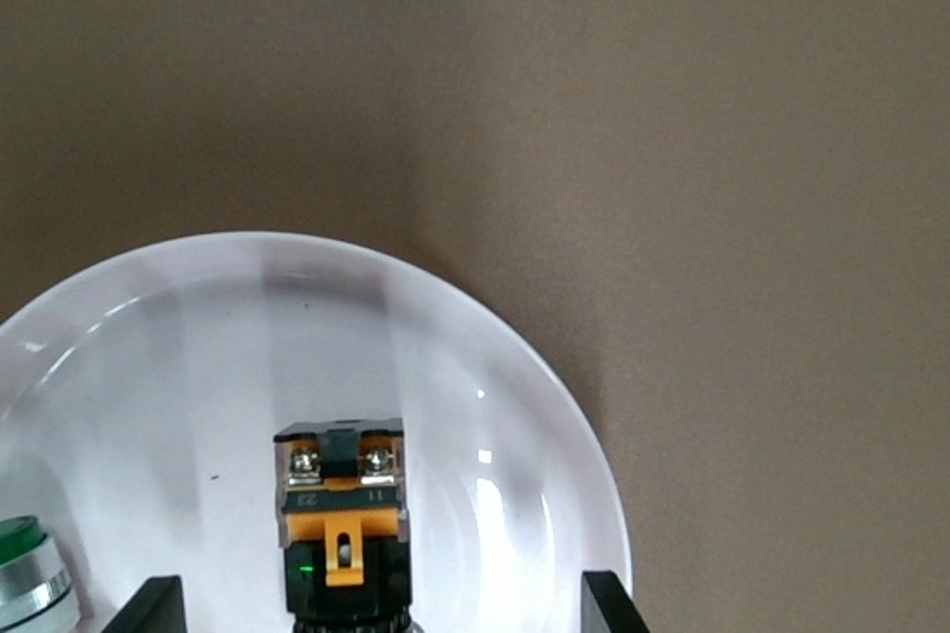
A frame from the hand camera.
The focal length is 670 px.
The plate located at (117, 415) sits 8.1 centimeters from the gripper's fingertips.
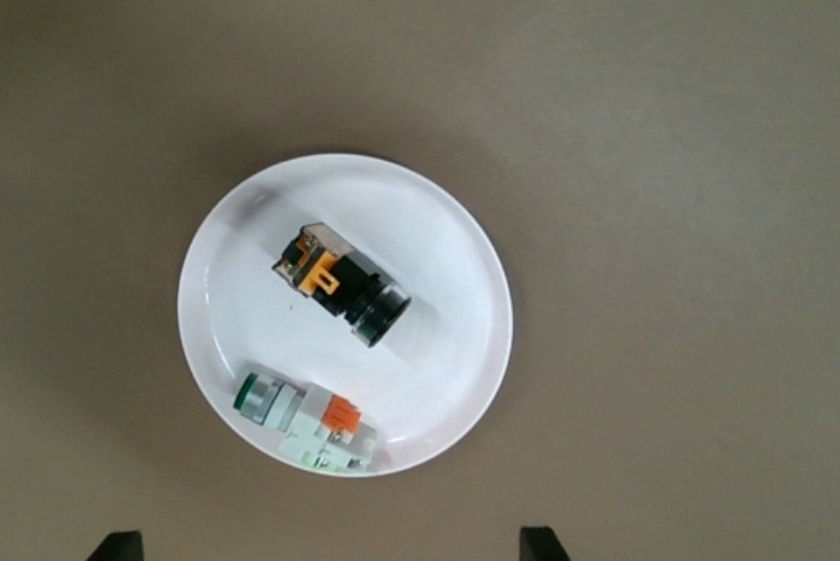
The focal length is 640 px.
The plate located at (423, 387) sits 20.5 centimeters from the gripper's fingertips.
